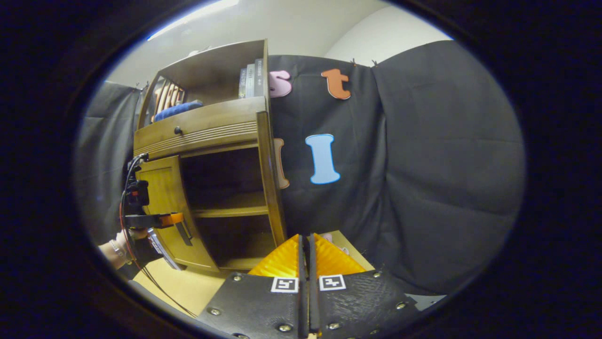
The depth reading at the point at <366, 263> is 47.1 cm.
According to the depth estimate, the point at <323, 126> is 77.4 cm from the camera.
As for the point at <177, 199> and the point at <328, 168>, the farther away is the point at <328, 168>.
